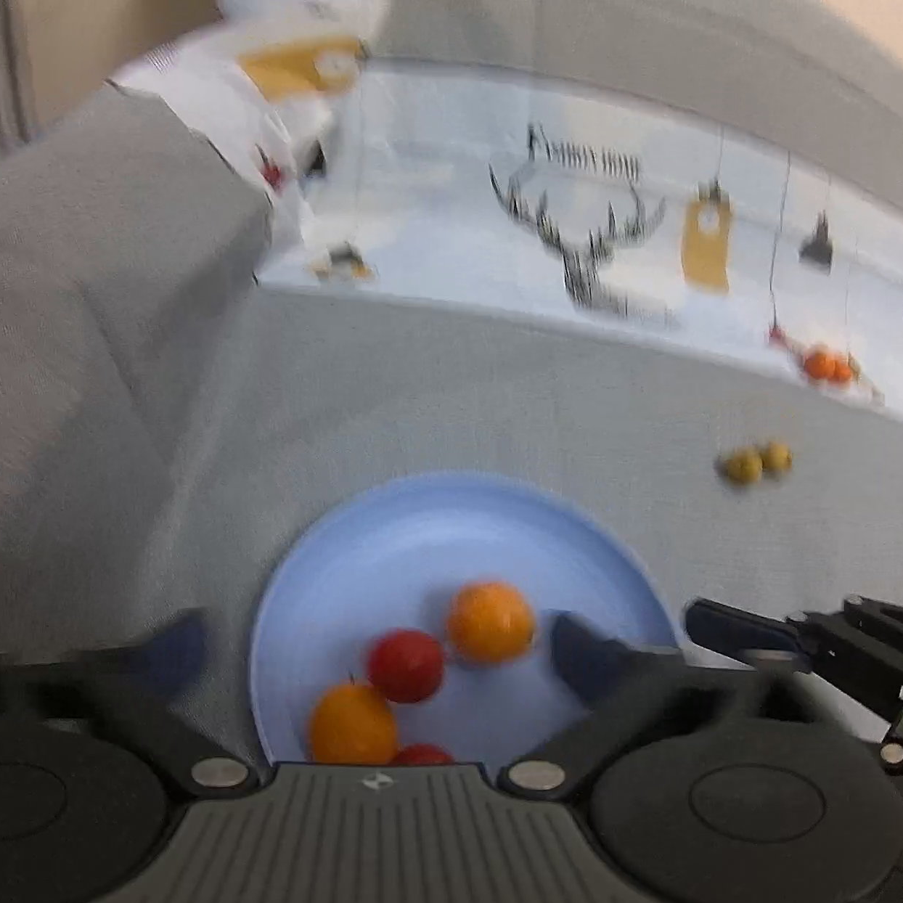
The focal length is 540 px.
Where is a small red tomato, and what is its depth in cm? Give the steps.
Pixel: (406, 660)
Edges: (367, 666), (443, 666)
Apparent size = 443 - 367 = 76 px
Real size ≈ 2.9 cm
Distance from the camera = focal length * real size / apparent size = 540 * 2.9 / 76 = 20.6 cm
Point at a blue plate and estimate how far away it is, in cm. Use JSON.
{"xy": [387, 558], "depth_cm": 25.6}
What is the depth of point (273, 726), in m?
0.191
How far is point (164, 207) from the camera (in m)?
0.245
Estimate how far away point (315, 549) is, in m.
0.241
